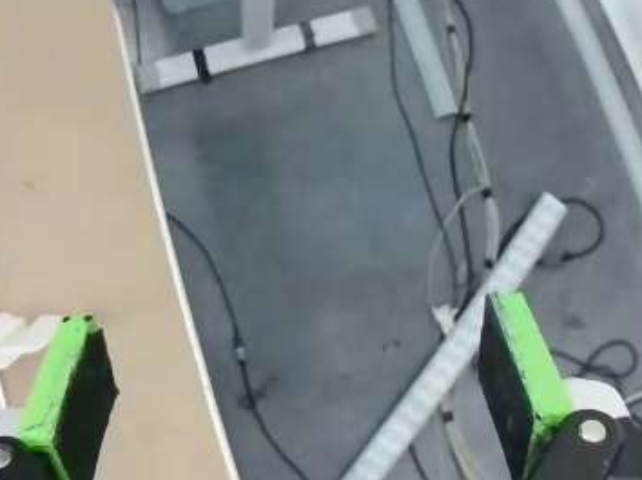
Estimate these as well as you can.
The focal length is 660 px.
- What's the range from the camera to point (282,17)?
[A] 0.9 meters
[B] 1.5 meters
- B
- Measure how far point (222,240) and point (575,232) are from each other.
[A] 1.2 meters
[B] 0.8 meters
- B
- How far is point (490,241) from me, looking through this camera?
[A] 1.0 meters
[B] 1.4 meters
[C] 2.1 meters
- B
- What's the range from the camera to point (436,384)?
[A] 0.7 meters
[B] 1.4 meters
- B
